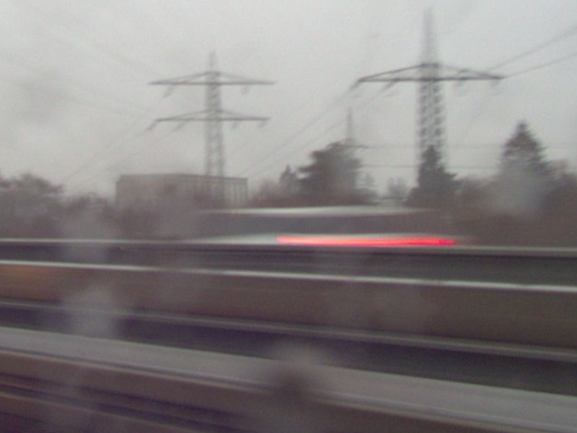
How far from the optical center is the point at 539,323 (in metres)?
2.91

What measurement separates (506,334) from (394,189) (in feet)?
4.88

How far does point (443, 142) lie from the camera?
4.12 metres

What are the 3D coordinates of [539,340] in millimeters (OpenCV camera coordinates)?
(779, 382, 2878)

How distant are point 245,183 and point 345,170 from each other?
0.64 m

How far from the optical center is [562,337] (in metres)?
2.86

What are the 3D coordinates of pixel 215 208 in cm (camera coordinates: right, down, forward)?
(-45, -5, 512)

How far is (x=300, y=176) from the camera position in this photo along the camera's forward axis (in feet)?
16.0

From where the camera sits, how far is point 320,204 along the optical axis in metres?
4.93

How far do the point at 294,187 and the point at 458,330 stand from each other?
6.91 feet

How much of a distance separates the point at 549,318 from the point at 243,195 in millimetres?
2359

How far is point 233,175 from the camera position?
4.73 m

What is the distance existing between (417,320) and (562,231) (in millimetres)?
1276

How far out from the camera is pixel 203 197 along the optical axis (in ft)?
17.2

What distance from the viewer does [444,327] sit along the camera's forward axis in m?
3.08

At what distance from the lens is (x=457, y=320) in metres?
3.02

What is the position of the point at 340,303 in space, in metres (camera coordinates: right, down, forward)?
(0.18, 0.31, 3.26)
